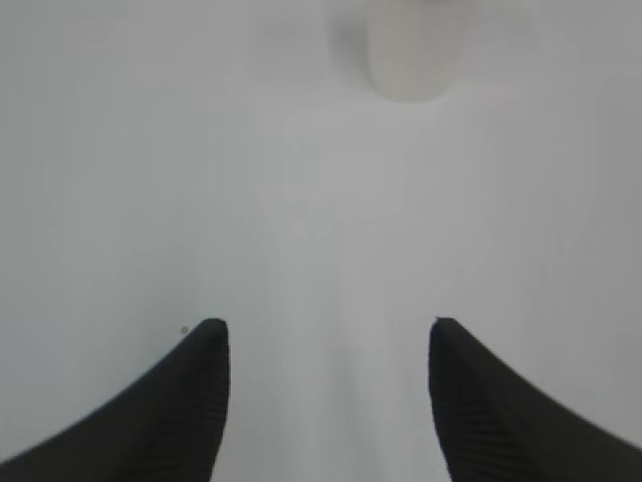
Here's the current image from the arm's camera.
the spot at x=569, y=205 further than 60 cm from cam No.
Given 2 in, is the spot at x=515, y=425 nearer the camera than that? No.
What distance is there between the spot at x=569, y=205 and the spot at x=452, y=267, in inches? approx 3.0 in
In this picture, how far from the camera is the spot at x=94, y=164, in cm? I'd say 29.6 cm.
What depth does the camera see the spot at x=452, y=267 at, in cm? 25.7 cm or so.
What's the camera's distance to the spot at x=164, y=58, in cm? Maybe 34.0 cm.
